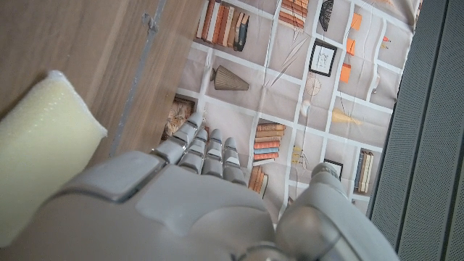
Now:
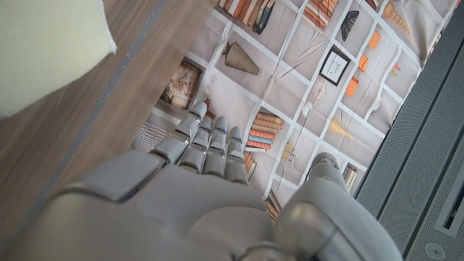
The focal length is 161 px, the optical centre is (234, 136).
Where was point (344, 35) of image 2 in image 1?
[325, 25]
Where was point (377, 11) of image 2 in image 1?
out of view
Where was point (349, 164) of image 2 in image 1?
[362, 149]
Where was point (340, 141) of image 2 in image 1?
[347, 129]
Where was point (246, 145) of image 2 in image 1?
[253, 160]
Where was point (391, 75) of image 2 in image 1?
[382, 49]
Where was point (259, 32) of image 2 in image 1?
[240, 50]
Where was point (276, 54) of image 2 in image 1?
[262, 65]
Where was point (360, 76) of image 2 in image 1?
[351, 60]
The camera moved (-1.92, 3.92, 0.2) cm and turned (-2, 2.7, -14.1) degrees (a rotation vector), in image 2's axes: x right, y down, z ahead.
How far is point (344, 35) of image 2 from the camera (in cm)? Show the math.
In image 1: (325, 25)
Lens distortion: small, but non-square pixels can throw off triangulation
Depth by eye ≈ 61.2 cm
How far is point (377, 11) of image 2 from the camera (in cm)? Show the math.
In image 1: out of view, so can't triangulate
Depth by eye ≈ 62.8 cm
